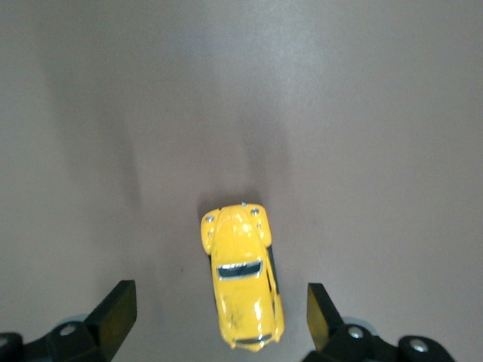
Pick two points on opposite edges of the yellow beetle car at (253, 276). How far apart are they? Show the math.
True span: about 4.0 cm
Edge pixels: (213, 284), (275, 272)
Span in the image = sqrt((275 - 213)^2 + (284 - 272)^2) = 63 px
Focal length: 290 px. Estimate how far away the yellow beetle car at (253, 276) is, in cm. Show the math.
Distance = focal length * true span / span in the image = 290 * 4.0 / 63 = 18.4 cm
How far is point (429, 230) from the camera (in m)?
0.213
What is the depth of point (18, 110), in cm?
20.6
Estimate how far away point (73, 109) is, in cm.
20.5
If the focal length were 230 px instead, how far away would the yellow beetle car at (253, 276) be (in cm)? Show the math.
Distance = focal length * true span / span in the image = 230 * 4.0 / 63 = 14.6 cm
